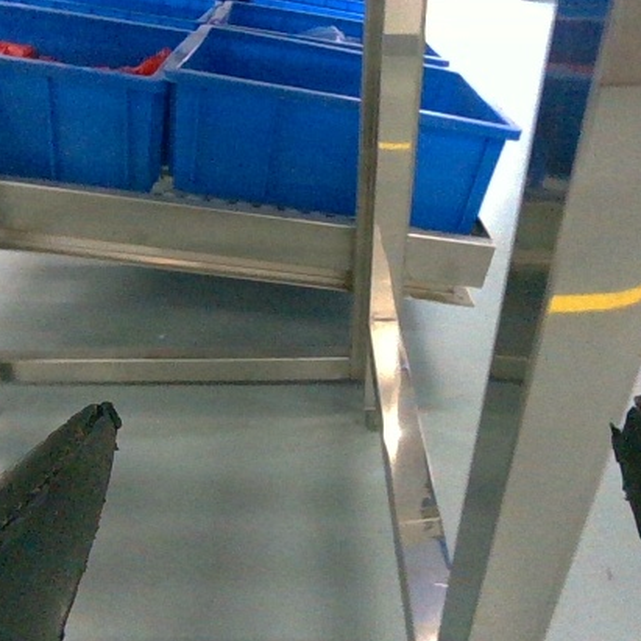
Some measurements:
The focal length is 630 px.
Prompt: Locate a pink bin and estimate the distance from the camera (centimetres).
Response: I can't answer that: there isn't a pink bin in the photo.

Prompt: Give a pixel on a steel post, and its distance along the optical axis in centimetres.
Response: 591,286, 19cm

